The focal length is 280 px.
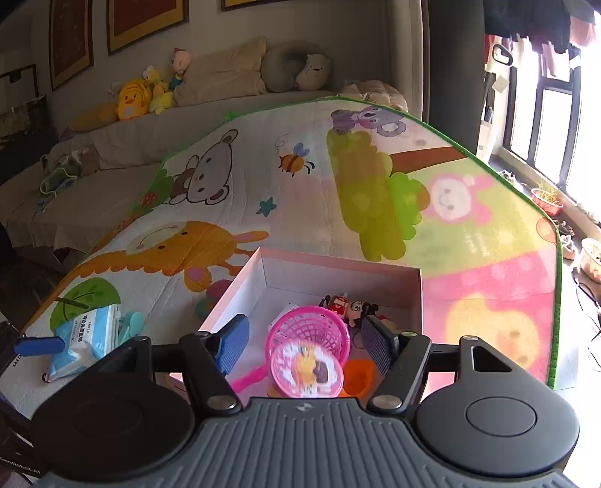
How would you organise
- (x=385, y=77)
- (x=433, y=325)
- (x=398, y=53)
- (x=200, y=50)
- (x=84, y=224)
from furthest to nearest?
(x=200, y=50) → (x=84, y=224) → (x=385, y=77) → (x=398, y=53) → (x=433, y=325)

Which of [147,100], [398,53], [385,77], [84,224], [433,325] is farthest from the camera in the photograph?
[147,100]

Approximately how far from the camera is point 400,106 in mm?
619

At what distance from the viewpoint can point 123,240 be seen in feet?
1.671

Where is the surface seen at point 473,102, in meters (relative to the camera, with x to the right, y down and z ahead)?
(0.607, -0.543, 0.762)

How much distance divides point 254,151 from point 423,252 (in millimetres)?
423

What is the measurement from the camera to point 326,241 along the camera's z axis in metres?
0.455

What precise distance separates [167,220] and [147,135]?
0.990 m

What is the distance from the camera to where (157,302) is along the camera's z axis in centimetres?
35.8

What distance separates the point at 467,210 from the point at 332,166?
247 millimetres

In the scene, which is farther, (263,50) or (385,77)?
(263,50)

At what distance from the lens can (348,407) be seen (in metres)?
0.055

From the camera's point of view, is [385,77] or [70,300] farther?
[385,77]

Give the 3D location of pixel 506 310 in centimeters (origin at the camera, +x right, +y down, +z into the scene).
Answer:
(24.7, 6.8, 27.1)

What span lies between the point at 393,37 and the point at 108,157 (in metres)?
1.634

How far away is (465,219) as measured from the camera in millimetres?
367

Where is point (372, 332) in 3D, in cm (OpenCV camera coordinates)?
(2.9, 3.4, 11.4)

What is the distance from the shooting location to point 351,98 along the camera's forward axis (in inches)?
23.81

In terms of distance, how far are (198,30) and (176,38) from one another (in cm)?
15.3

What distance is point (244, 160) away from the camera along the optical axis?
23.94 inches

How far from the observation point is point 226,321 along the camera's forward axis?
282mm

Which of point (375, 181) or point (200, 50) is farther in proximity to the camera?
point (200, 50)

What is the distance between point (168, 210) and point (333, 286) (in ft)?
1.751
